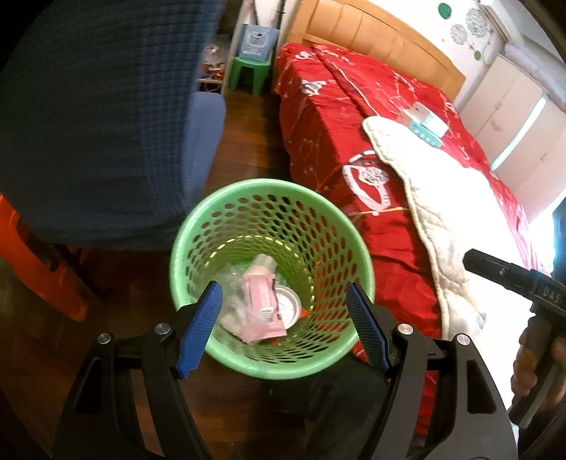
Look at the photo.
Which is at a greater distance from the camera, the pink packet @ (264, 308) or the green basket @ (248, 361)? Answer: The pink packet
Tell me the distance from the camera to the round foil lid @ (288, 306). Answer: About 0.405 m
Would you say the small green stool @ (258, 70) is behind the bed @ (329, 149), depth-wise, from the camera's view? Return a boolean. Answer: True
Can you tell if pixel (240, 240) is closer to the camera than the dark wood floor @ (248, 142)? Return a boolean. Answer: True
